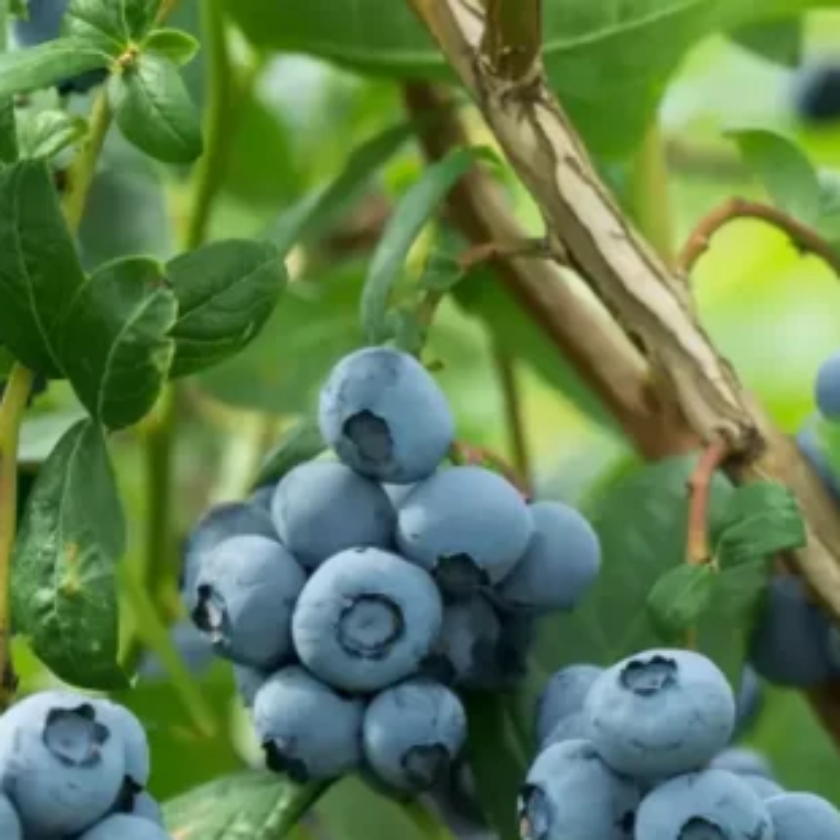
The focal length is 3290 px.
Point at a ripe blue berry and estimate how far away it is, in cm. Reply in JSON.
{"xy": [464, 529], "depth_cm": 36.3}
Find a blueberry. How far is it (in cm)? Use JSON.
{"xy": [662, 714], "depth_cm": 35.3}
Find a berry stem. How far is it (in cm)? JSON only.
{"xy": [803, 247], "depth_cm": 40.7}
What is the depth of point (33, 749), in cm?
33.4
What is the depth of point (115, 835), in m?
0.34
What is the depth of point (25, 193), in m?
0.35
